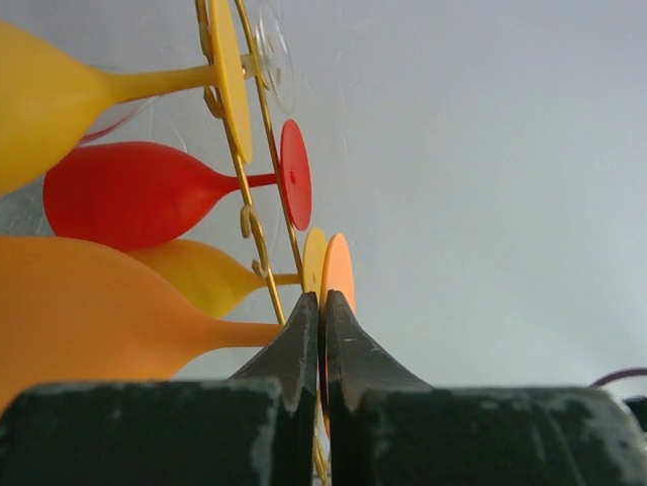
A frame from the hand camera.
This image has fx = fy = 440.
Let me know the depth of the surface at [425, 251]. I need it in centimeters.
64.6 centimeters
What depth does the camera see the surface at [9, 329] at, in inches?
5.8 inches
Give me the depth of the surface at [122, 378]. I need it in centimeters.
15.2 centimeters
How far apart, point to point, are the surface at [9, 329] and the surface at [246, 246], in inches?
19.7 inches
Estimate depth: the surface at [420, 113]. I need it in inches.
22.2 inches
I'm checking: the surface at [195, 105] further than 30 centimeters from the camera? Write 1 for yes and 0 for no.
1
